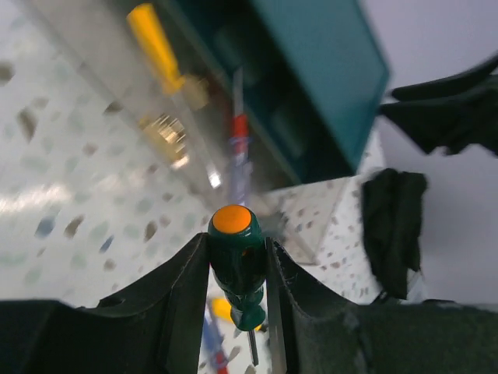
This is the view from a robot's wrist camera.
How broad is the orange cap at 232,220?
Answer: 0.017 meters.
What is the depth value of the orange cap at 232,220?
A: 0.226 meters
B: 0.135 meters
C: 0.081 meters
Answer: B
